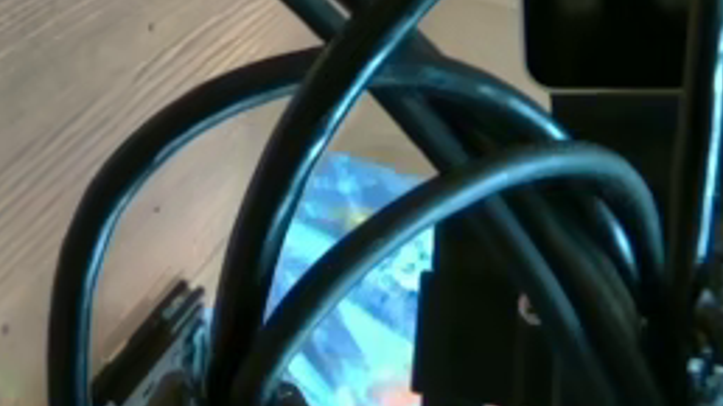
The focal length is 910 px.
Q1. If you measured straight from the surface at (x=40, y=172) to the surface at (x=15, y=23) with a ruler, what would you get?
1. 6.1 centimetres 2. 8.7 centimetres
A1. 2

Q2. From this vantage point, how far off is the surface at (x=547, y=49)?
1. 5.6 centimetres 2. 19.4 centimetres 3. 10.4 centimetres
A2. 2

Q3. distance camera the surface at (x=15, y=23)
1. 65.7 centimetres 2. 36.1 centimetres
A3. 2

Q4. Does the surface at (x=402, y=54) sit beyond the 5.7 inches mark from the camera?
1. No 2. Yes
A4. 1

